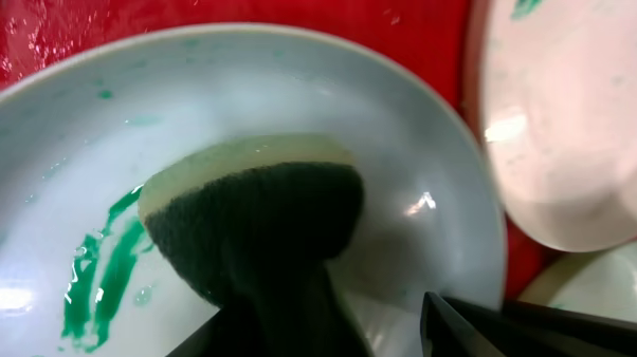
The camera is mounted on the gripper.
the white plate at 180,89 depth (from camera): 88 mm
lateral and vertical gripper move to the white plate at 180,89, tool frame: left 40 mm / up 57 mm
